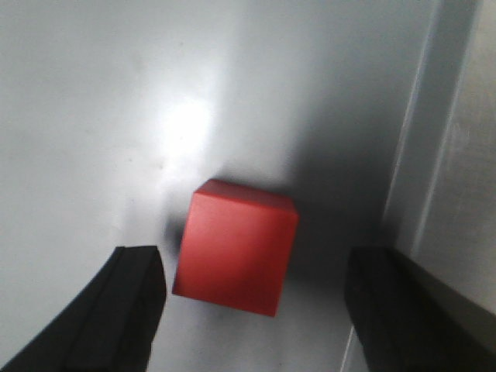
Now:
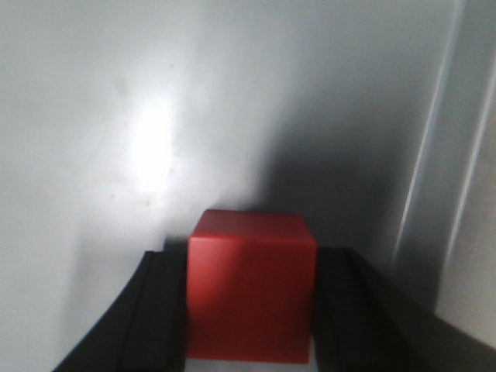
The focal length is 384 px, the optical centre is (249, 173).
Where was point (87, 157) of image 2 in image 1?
[108, 126]
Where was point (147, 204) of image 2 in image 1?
[160, 167]
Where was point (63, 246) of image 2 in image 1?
[88, 203]
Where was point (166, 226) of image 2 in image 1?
[177, 187]
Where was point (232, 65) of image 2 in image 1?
[236, 43]
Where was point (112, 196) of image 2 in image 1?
[130, 160]
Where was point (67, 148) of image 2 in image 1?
[90, 117]
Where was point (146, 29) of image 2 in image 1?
[159, 10]
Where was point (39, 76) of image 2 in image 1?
[66, 53]
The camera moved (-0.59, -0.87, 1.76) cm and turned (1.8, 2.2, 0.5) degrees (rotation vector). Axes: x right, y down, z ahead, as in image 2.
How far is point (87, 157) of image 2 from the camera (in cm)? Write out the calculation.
In image 1: (108, 126)
Lens distortion: small
With the camera's turn undone = (108, 126) rotated by (-1.8, -2.2, -0.5) degrees = (91, 139)
Disparity in y = 139 − 157 = -18 px
Pixels from centre = 139 − 173 = -34 px
Depth = (focal length × move down − pixels from centre × move ahead) / disparity = (384 × (-0.87) − (-34) × 1.76) / (-18) = (-334.08 − (-59.84)) / (-18) = -274.24 / (-18) = 15.2 cm
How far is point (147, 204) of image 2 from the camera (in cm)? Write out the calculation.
In image 1: (160, 167)
Lens distortion: small
With the camera's turn undone = (160, 167) rotated by (-1.8, -2.2, -0.5) degrees = (144, 180)
Disparity in y = 180 − 204 = -24 px
Pixels from centre = 180 − 173 = 7 px
Depth = (focal length × move down − pixels from centre × move ahead) / disparity = (384 × (-0.87) − 7 × 1.76) / (-24) = (-334.08 − 12.32) / (-24) = -346.4 / (-24) = 14.4 cm
